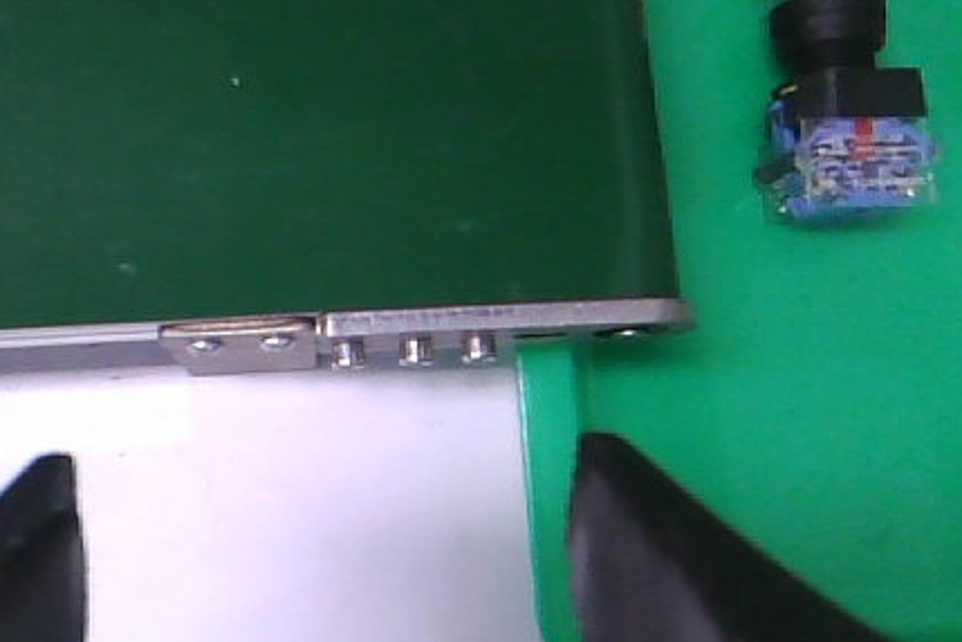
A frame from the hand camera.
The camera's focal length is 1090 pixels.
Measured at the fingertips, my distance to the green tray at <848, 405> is 21.8 centimetres.
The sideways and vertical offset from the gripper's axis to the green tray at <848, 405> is 13.6 centimetres to the right and 7.4 centimetres down.
